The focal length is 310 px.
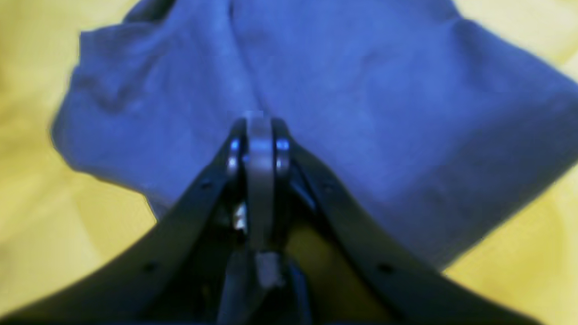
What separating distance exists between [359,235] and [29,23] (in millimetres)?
291

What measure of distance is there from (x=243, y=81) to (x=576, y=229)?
0.623 feet

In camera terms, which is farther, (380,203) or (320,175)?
(380,203)

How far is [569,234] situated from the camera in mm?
169

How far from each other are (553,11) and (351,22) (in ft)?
0.364

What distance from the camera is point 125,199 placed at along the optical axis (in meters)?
0.187

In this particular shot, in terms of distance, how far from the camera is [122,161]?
0.605 feet

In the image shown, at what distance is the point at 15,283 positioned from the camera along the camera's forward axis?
18.9cm

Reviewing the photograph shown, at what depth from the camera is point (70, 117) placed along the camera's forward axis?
0.664 ft

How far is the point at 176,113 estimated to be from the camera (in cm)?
18.6

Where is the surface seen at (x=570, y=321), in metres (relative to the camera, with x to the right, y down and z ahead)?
(0.136, 0.077, 0.163)

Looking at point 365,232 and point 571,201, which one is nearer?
point 365,232

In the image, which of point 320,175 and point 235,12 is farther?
point 235,12

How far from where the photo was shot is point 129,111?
19.0 centimetres

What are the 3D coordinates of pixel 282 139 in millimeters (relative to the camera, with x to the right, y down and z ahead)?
(-2, -7, 98)

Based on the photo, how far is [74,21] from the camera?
216mm

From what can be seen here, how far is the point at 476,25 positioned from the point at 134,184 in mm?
217

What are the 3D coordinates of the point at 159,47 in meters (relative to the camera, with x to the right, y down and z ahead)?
(-0.085, -0.076, 0.196)

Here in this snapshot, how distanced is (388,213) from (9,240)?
23.8 centimetres

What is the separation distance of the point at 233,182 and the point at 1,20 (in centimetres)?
27.6

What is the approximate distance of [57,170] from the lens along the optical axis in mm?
198
